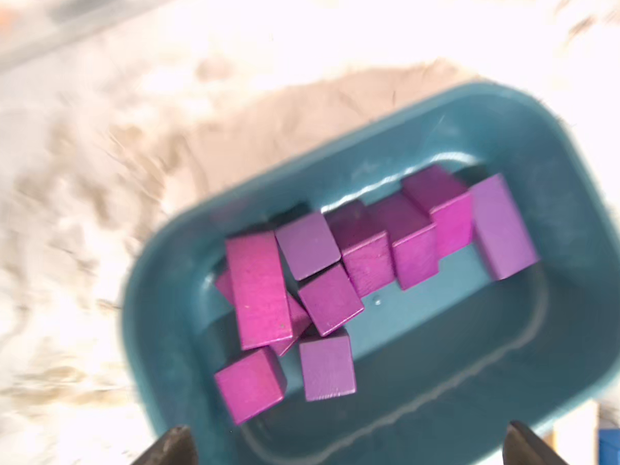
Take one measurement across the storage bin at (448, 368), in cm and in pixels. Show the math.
True size ≈ 24.4 cm
Edges: (154, 428), (607, 212)
Size in the image = √((607 − 154)² + (428 − 212)²) = 502 px
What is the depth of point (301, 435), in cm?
21.2
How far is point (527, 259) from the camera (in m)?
0.223
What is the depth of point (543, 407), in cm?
17.8
